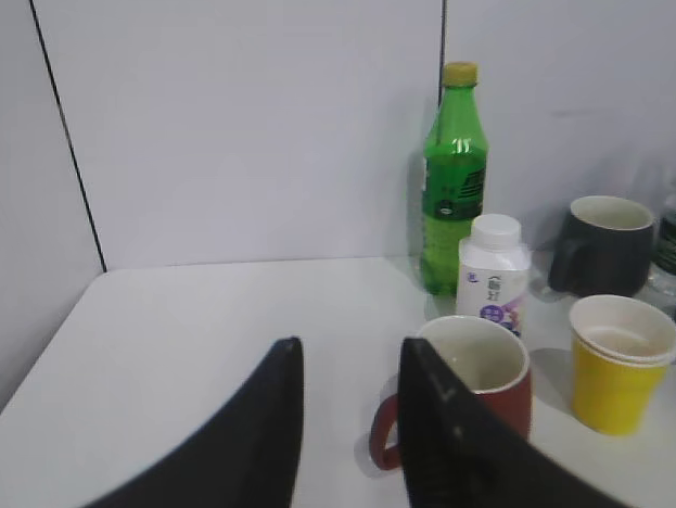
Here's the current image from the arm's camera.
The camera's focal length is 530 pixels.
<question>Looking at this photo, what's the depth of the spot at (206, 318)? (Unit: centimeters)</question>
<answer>It's 54.9 cm away.</answer>
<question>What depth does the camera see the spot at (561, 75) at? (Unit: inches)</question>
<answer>That's 21.3 in.</answer>
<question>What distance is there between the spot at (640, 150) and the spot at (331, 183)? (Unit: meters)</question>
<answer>Straight line: 0.340 m.</answer>
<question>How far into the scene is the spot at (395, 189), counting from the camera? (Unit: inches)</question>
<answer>That's 23.6 in.</answer>
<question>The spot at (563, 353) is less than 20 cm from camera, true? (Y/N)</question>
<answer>N</answer>
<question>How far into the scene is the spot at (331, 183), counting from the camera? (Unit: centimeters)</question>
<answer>The depth is 59.5 cm.</answer>
